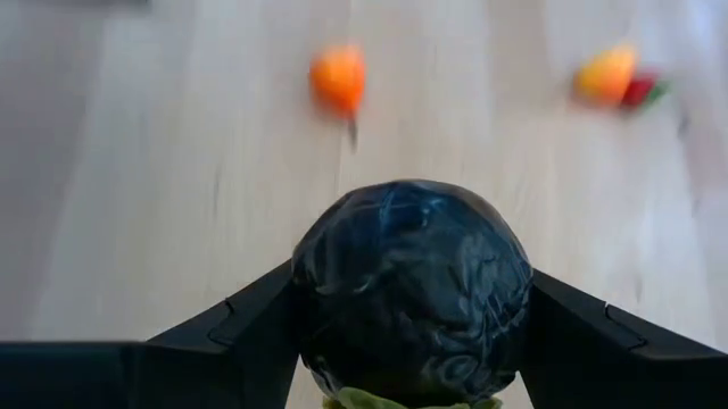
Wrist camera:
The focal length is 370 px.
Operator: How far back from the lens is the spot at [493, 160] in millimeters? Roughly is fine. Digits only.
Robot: 228
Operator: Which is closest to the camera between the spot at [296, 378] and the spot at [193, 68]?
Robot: spot at [296, 378]
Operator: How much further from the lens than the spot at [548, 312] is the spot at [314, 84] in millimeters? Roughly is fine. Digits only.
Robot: 128
